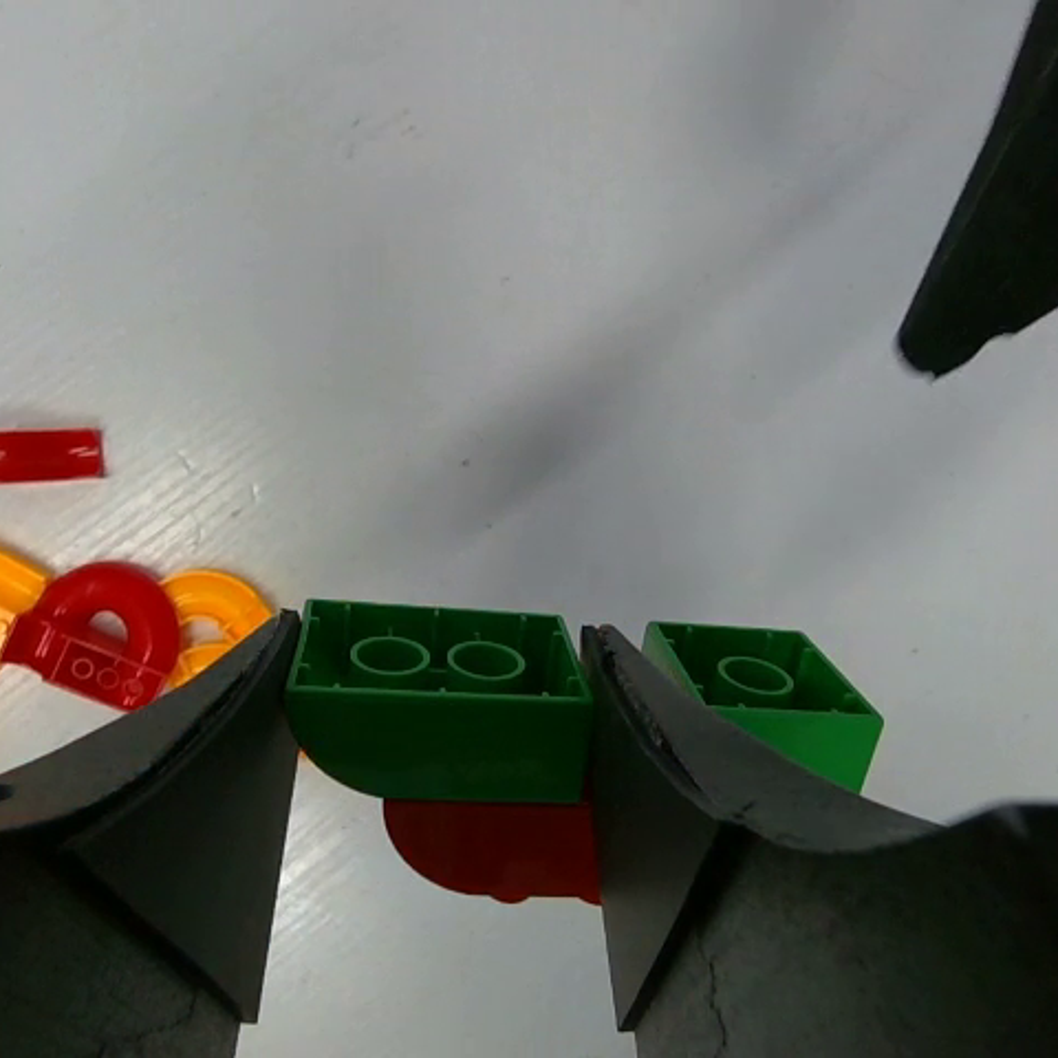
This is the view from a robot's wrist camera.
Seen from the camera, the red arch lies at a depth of 0.28 m.
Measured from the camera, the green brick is 0.13 m away.
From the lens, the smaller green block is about 0.14 m away.
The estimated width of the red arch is 0.05 m.
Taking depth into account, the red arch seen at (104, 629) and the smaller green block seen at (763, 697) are 0.21 m apart.
